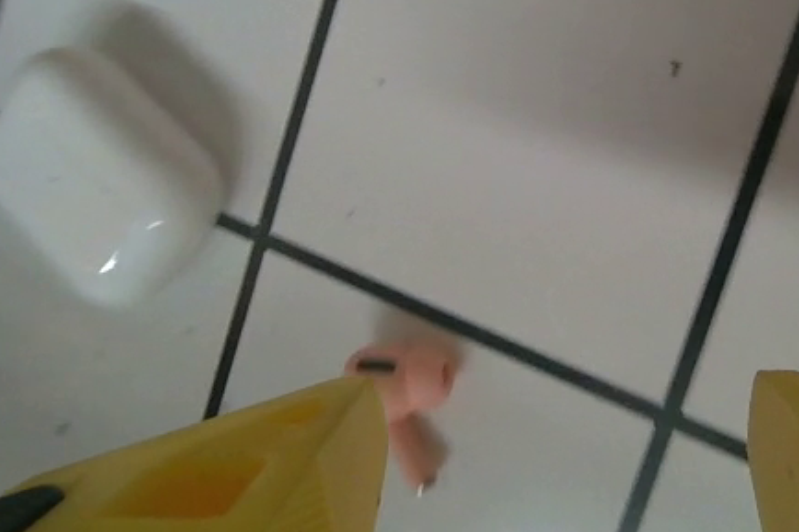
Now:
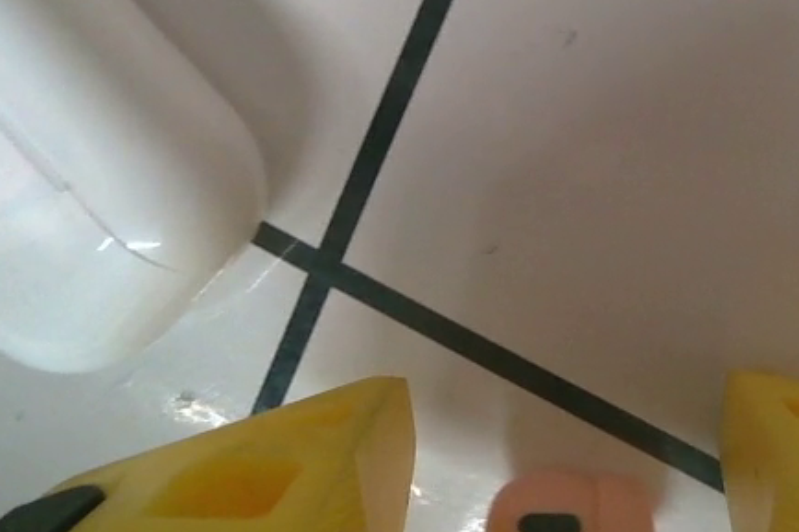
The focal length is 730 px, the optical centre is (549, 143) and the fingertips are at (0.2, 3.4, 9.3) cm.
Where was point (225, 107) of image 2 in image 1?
[195, 146]
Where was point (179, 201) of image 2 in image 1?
[175, 204]
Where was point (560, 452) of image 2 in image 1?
[402, 333]
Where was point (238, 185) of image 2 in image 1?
[207, 192]
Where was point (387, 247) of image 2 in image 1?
[295, 220]
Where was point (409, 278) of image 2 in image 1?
[309, 238]
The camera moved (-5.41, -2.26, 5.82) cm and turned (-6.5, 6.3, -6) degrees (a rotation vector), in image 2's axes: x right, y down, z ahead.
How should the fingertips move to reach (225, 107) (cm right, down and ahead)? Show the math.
In image 1: (195, 146)
Lens distortion: small
With the camera's turn undone = (195, 146) rotated by (6.5, -6.3, 6) degrees = (92, 16)
Parallax in x = 92 - 225 = -133 px
Pixels from centre = 92 - 549 = -457 px
Depth = (focal length * move right - pixels from centre * move ahead) / parallax = (730 * (-5.41) - (-457) * 5.82) / (-133) = (-3949.3 - (-2659.74)) / (-133) = -1289.56 / (-133) = 9.7 cm
Right of the camera = (x - centre x) * depth / focal length = (225 - 549) * 9.7 / 730 = -4.3 cm
Down from the camera = (y - centre y) * depth / focal length = (107 - 143) * 9.7 / 730 = -0.5 cm
From the fingertips = (right, down, depth) - fingertips = (-4.3, -0.5, 9.7) - (0.2, 3.4, 9.3) = (-4.5, -3.9, 0.4) cm
Would the fingertips close on that exact spot? no
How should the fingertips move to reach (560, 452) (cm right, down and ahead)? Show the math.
In image 1: (402, 333)
Lens distortion: small
With the camera's turn undone = (402, 333) rotated by (6.5, -6.3, 6) degrees = (305, 231)
Parallax in x = 305 - 560 = -255 px
Pixels from centre = 305 - 549 = -244 px
Depth = (focal length * move right - pixels from centre * move ahead) / parallax = (730 * (-5.41) - (-244) * 5.82) / (-255) = (-3949.3 - (-1420.08)) / (-255) = -2529.22 / (-255) = 9.9 cm
Right of the camera = (x - centre x) * depth / focal length = (560 - 549) * 9.9 / 730 = 0.1 cm
Down from the camera = (y - centre y) * depth / focal length = (452 - 143) * 9.9 / 730 = 4.2 cm
From the fingertips = (right, down, depth) - fingertips = (0.1, 4.2, 9.9) - (0.2, 3.4, 9.3) = (-0.1, 0.8, 0.6) cm
Would the fingertips close on that exact spot? yes
